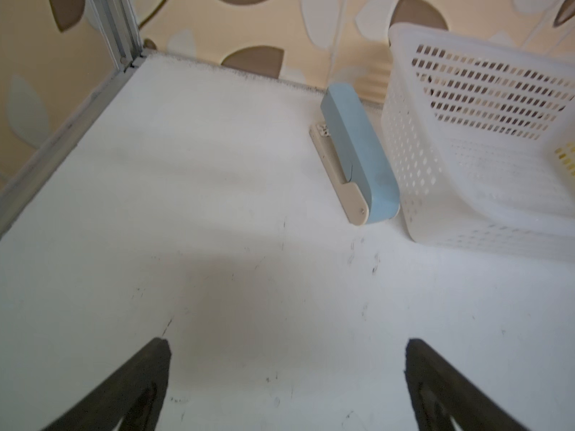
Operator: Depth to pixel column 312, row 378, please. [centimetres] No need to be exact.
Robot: The camera is 18 cm from pixel column 312, row 378.
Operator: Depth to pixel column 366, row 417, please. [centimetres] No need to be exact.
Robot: The camera is 17 cm from pixel column 366, row 417.
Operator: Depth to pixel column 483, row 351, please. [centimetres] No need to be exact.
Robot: The camera is 21 cm from pixel column 483, row 351.
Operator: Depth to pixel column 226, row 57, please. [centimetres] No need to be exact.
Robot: The camera is 39 cm from pixel column 226, row 57.
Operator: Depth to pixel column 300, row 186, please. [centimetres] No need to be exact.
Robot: The camera is 27 cm from pixel column 300, row 186.
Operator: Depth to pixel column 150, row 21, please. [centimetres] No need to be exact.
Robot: The camera is 37 cm from pixel column 150, row 21.
